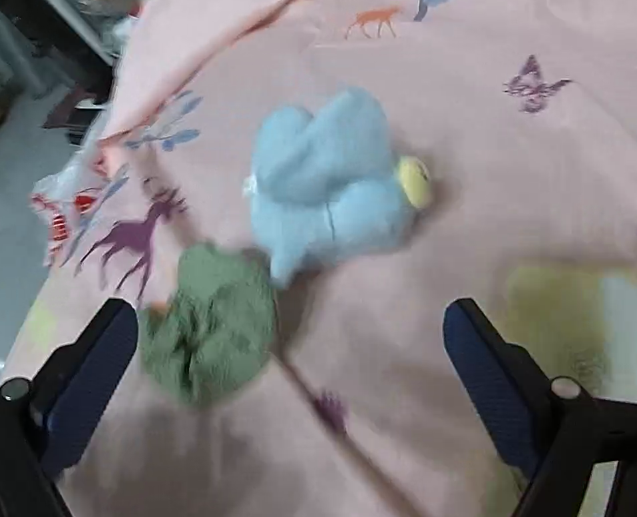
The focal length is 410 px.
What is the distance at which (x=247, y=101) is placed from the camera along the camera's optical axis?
0.362 meters

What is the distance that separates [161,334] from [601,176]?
0.304 m

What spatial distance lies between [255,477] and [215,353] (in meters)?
0.075

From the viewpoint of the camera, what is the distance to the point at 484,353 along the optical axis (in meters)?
0.090

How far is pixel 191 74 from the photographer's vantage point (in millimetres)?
464

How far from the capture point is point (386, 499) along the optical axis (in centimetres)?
18.2

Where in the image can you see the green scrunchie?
(214, 323)

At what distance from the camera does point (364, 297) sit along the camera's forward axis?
0.809ft

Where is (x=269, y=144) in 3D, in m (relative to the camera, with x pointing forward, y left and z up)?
(0.206, 0.025, 0.059)

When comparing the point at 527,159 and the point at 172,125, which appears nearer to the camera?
the point at 527,159

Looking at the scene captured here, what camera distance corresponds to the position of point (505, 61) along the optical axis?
30.5 cm

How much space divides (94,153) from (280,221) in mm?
523

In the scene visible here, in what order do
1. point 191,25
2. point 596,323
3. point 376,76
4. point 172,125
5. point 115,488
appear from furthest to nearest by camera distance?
point 191,25 → point 172,125 → point 376,76 → point 115,488 → point 596,323

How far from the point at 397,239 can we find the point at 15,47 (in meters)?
2.034

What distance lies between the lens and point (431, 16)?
1.191ft

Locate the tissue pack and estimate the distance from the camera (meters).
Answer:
[588,323], 0.150 meters

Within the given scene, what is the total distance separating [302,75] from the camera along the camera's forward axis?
36.5 cm

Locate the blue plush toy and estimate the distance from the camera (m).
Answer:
(328, 189), 0.203 m

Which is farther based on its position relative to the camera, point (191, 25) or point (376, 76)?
point (191, 25)

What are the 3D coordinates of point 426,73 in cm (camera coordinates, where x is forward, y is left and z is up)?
(32.6, -9.7, 16.0)
